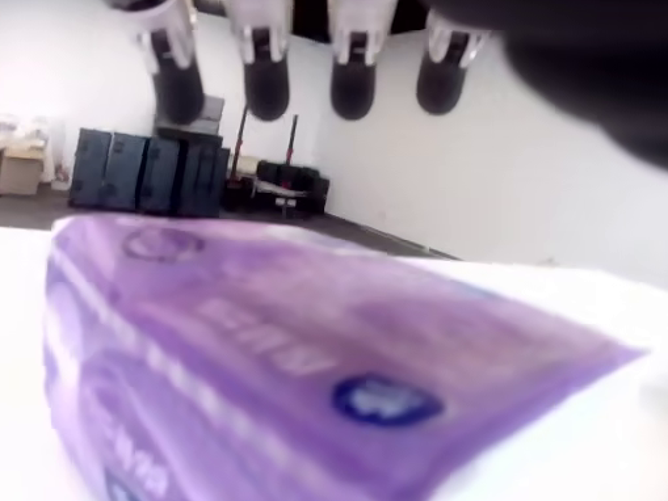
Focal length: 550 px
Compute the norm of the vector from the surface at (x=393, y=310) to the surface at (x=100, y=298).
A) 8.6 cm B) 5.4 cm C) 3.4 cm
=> B
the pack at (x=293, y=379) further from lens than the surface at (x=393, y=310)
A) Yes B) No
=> B
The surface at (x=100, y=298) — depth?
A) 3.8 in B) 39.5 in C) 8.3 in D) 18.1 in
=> A
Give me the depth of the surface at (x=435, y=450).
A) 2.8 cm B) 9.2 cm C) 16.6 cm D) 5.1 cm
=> D
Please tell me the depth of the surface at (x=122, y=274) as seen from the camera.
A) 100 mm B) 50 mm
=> A
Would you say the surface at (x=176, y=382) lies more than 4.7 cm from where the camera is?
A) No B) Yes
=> B
